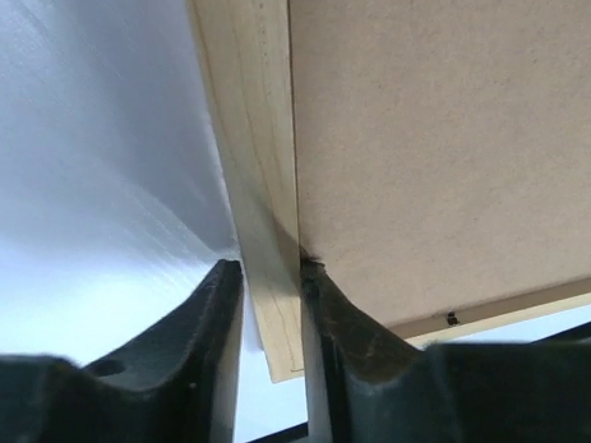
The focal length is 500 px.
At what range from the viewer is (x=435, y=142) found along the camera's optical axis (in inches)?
4.86

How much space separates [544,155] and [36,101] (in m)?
0.127

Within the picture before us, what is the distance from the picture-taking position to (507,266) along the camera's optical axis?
0.191 metres

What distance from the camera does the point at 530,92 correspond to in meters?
0.117

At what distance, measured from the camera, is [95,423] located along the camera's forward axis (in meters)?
0.044

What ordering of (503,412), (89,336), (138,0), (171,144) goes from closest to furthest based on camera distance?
(503,412) → (138,0) → (171,144) → (89,336)

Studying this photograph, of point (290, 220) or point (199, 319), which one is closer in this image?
point (199, 319)

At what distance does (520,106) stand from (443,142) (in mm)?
20

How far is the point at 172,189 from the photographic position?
0.122 meters

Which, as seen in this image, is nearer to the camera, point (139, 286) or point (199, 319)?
point (199, 319)

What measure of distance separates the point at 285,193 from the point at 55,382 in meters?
0.086

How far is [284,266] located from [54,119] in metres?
0.075

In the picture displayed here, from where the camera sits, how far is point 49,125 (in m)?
0.099

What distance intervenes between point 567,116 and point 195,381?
110 millimetres

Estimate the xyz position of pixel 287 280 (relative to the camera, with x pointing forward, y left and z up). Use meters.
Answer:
(0.154, 0.002, -0.018)

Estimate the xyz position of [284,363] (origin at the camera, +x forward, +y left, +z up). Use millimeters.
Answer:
(206, 5, -58)

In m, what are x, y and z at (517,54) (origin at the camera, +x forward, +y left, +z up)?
(0.107, -0.047, 0.036)

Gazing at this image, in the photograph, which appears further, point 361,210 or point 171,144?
point 361,210

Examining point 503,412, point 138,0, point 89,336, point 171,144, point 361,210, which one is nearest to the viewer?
point 503,412

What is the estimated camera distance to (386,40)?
95 millimetres

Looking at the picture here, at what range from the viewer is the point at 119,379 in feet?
0.212

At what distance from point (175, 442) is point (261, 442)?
0.323m

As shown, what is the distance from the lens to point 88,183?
0.114 meters
